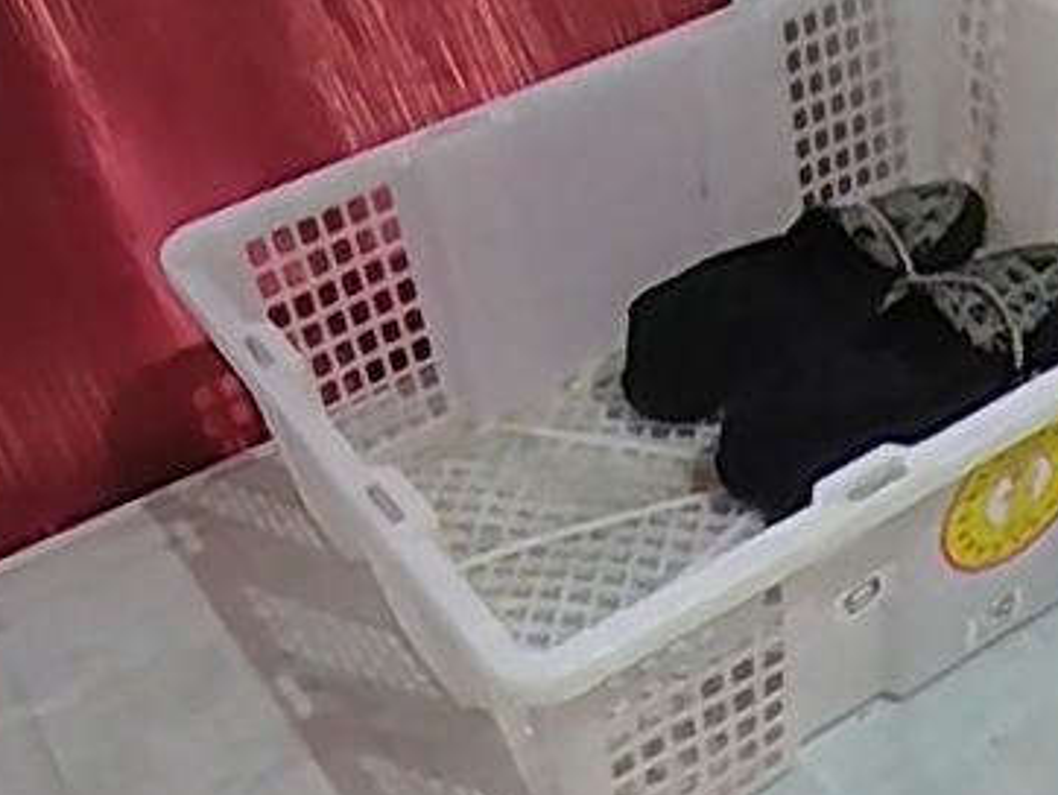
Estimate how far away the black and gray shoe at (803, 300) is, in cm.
95.8
